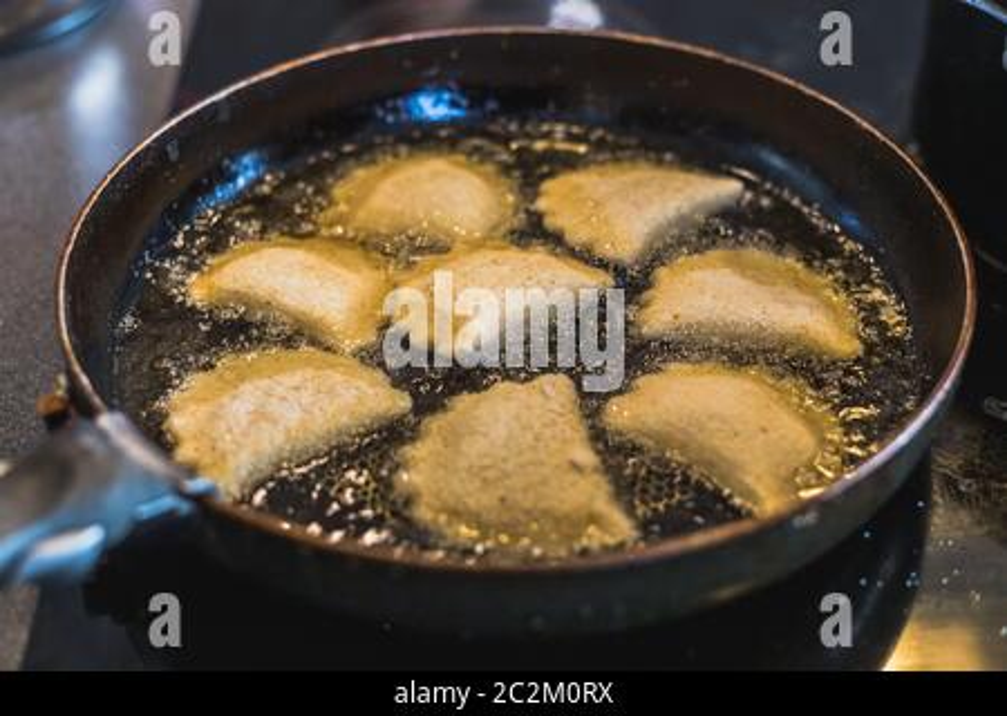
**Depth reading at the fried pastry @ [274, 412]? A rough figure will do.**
61cm

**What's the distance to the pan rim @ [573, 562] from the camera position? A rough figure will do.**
52cm

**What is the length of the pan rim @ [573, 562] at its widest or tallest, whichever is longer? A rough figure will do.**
26cm

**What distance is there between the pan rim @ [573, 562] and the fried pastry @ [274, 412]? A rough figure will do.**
13cm

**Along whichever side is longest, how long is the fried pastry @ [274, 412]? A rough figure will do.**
8cm

